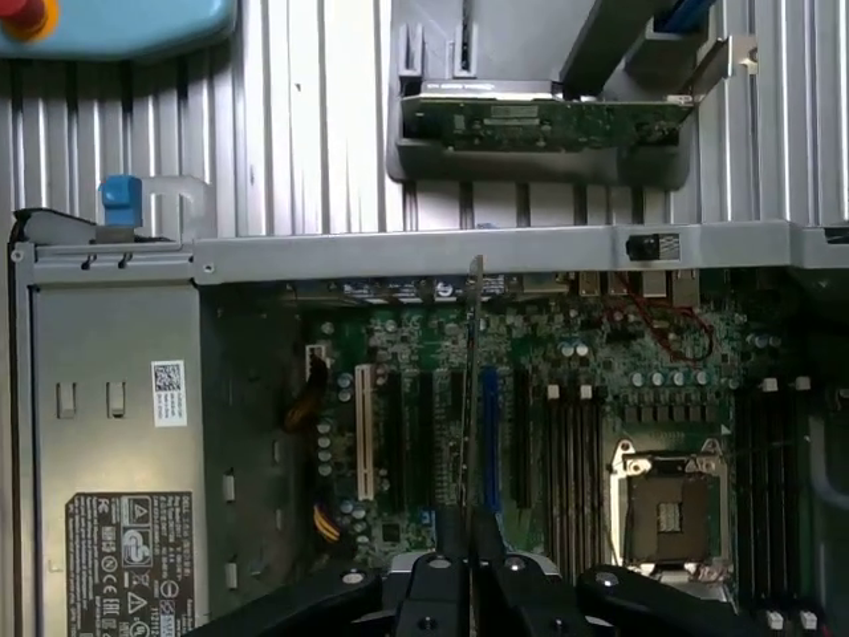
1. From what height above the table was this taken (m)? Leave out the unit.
0.367
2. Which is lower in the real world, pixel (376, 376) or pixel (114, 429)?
pixel (376, 376)
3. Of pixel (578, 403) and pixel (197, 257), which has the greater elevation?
pixel (197, 257)
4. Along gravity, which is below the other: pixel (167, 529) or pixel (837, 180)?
pixel (837, 180)
